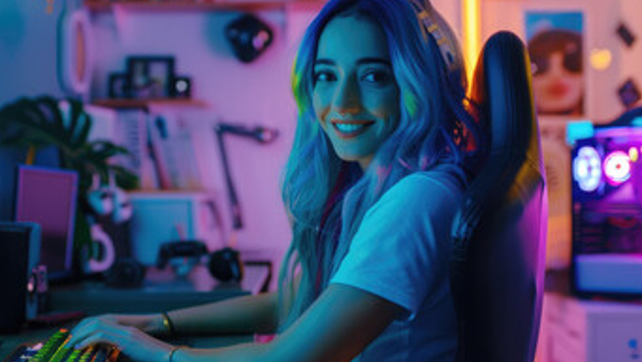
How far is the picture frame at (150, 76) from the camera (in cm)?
287.1
